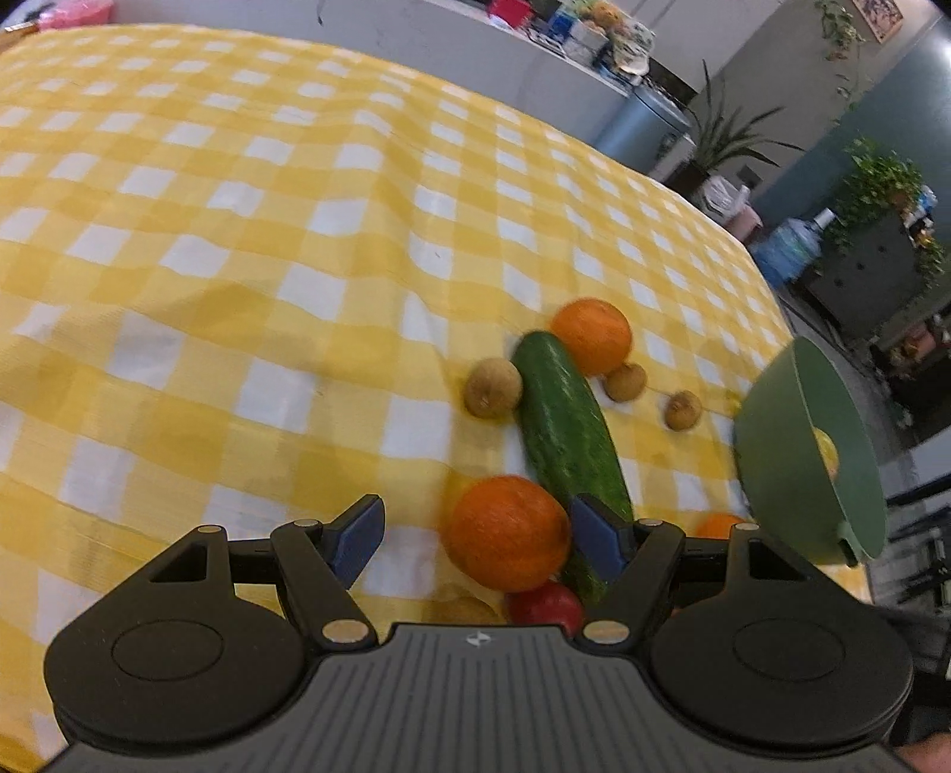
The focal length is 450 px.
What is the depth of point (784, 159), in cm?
168.4
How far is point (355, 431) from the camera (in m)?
0.171
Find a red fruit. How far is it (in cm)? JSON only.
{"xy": [544, 601], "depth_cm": 15.5}
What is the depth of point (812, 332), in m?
2.099
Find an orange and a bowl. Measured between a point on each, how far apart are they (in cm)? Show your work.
Orange: at (506, 532), depth: about 14.5 cm
Bowl: at (790, 440), depth: about 22.9 cm
Difference in the image plane: about 18.9 cm
Depth difference = 22.9 - 14.5 = 8.4 cm
Total distance = sqrt(difference in the image plane^2 + depth difference^2) = sqrt(18.9^2 + 8.4^2) = 20.7 cm
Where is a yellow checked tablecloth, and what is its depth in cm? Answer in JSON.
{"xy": [237, 237], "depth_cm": 18.6}
